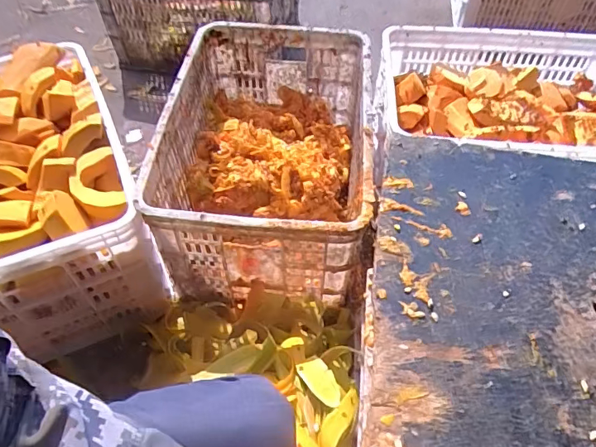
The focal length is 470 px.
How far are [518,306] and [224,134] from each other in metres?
0.664

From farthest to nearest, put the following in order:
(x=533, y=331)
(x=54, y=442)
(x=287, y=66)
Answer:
(x=287, y=66) > (x=533, y=331) > (x=54, y=442)

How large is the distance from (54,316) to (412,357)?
0.600m

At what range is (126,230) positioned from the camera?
2.324 feet

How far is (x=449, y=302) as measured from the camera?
1.978ft

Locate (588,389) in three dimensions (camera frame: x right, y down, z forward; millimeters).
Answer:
(333, 190, 535)

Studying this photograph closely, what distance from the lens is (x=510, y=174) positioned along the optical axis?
738 millimetres

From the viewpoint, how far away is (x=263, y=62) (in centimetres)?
110.7

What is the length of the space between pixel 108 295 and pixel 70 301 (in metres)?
0.059

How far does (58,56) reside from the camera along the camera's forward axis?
3.098 feet

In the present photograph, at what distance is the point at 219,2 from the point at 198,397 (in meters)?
1.178

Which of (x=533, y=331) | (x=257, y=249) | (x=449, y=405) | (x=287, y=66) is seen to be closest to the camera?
(x=449, y=405)

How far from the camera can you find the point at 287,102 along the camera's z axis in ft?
3.688

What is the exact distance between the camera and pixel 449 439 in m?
0.497

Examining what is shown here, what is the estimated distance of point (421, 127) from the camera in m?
0.970

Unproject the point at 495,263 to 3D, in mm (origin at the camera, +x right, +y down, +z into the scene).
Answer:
(271, 55, 640)

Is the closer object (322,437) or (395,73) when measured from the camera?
(322,437)

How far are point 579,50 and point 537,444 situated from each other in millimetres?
935

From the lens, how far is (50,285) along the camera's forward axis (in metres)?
0.730

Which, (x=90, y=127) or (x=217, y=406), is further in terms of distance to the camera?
(x=90, y=127)

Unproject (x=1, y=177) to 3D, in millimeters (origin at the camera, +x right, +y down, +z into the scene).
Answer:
(-488, -75, 766)

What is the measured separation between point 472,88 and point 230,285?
678 mm

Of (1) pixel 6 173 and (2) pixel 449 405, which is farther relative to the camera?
(1) pixel 6 173
